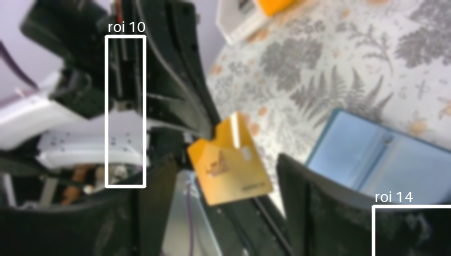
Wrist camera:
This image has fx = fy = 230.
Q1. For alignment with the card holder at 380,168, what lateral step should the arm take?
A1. right 16.9 cm

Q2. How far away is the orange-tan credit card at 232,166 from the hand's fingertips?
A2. 1.4 cm

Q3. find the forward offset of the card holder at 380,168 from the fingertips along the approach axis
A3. 4.7 cm

